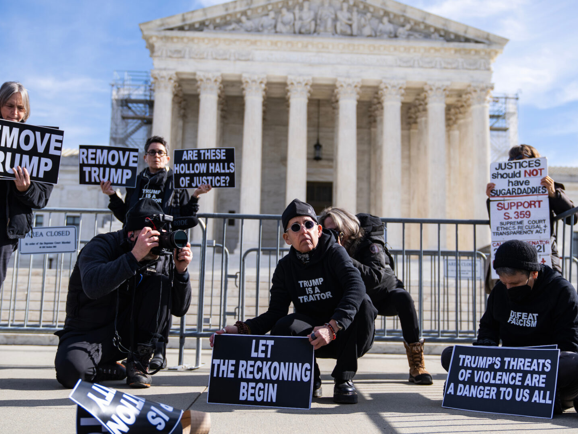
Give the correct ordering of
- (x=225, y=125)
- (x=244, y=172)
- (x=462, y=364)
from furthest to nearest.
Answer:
(x=225, y=125), (x=244, y=172), (x=462, y=364)

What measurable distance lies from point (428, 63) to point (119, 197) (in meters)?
24.2

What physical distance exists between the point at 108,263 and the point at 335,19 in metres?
26.5

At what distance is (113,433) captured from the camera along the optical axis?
2433 millimetres

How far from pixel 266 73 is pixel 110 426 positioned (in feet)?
85.1

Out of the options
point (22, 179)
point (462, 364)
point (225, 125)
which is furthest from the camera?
point (225, 125)

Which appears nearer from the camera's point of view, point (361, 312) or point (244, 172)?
point (361, 312)

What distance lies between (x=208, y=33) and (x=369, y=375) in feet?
79.3

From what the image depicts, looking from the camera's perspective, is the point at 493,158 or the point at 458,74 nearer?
the point at 458,74

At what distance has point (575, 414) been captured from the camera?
3952 mm

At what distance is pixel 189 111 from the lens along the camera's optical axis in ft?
101

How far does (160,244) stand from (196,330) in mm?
2202

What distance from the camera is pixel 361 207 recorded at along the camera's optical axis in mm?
31805

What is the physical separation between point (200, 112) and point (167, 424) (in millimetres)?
25118

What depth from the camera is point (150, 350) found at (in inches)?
183

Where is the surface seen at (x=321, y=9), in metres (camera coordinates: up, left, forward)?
(10.35, -1.64, 28.39)

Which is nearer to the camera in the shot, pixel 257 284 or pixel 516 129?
pixel 257 284

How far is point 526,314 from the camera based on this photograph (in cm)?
420

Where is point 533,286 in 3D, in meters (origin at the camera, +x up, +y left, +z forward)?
(-0.52, -1.81, 4.18)

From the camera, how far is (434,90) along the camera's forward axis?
89.4 feet

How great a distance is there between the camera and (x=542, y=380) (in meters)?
3.77

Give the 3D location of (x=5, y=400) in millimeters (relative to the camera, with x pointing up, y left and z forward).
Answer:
(-1265, 1951, 3942)

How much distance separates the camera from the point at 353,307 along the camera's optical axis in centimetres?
397
